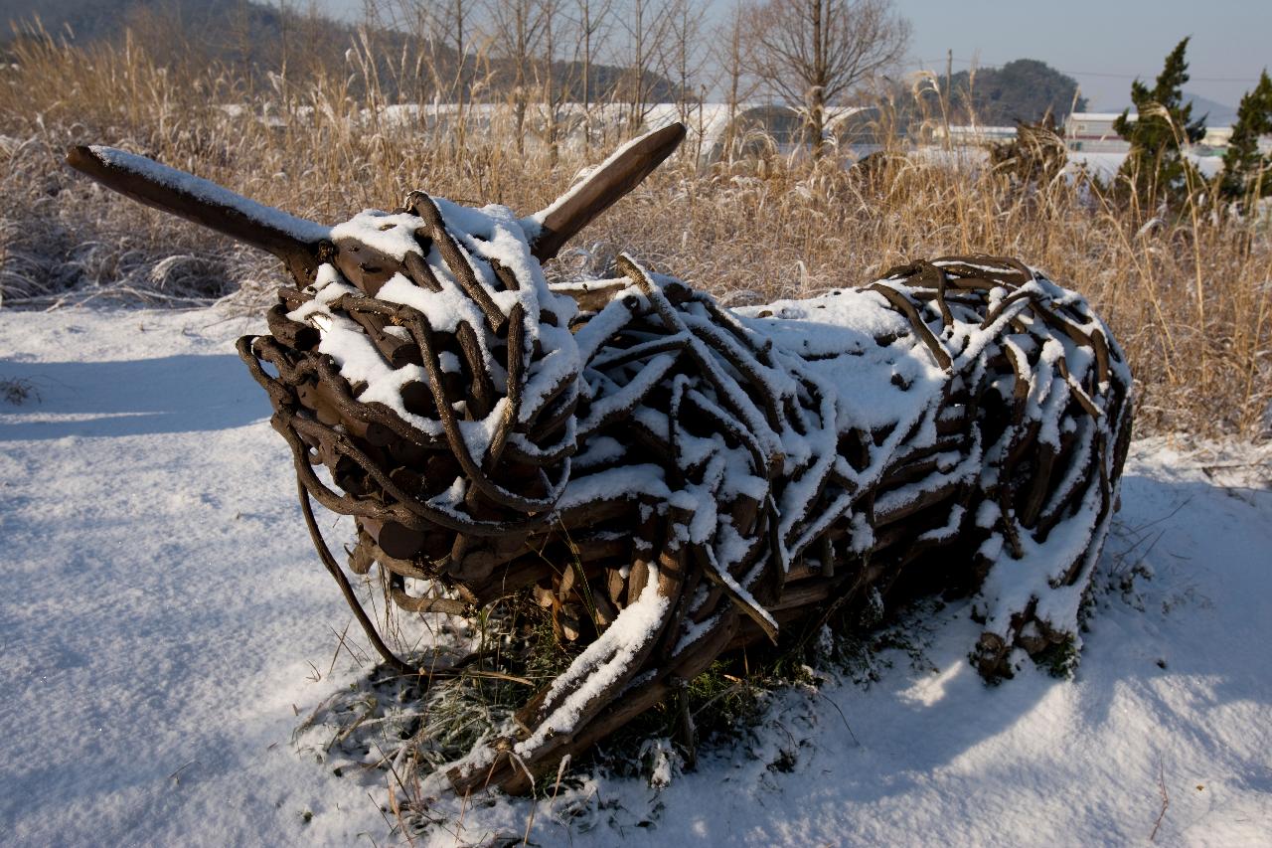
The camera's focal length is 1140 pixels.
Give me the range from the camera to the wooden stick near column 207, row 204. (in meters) 1.90 m
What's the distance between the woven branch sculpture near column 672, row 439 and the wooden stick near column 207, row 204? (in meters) 0.88 m
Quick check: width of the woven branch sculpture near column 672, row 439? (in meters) 1.06 m
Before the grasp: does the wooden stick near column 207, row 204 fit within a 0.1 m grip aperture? yes
